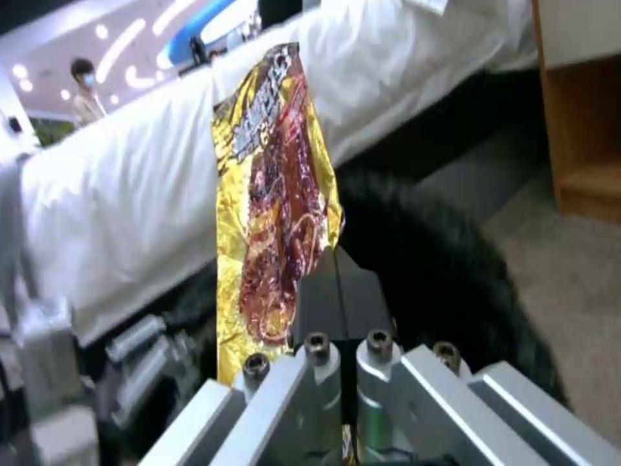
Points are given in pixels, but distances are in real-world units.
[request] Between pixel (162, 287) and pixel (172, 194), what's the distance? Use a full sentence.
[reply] Between pixel (162, 287) and pixel (172, 194), the distance is 149 millimeters.
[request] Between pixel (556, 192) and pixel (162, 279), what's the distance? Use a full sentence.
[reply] Between pixel (556, 192) and pixel (162, 279), the distance is 920 millimeters.
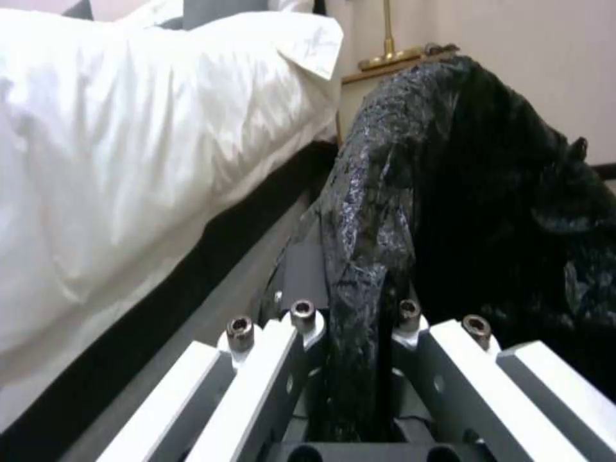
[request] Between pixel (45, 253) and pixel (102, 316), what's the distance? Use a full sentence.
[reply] Between pixel (45, 253) and pixel (102, 316), the distance is 88 millimeters.
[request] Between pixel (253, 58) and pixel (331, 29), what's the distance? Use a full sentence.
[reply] Between pixel (253, 58) and pixel (331, 29), the distance is 255 millimeters.
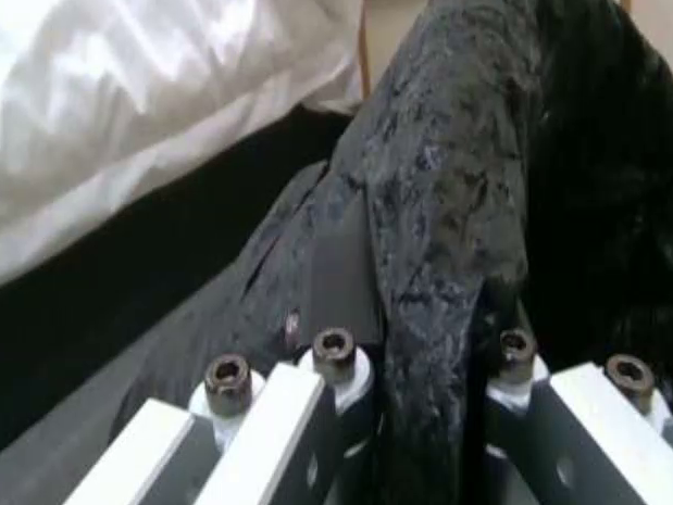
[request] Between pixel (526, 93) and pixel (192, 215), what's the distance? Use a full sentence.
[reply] Between pixel (526, 93) and pixel (192, 215), the distance is 525 millimeters.
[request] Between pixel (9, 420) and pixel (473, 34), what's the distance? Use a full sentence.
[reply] Between pixel (9, 420) and pixel (473, 34), the distance is 447 millimeters.
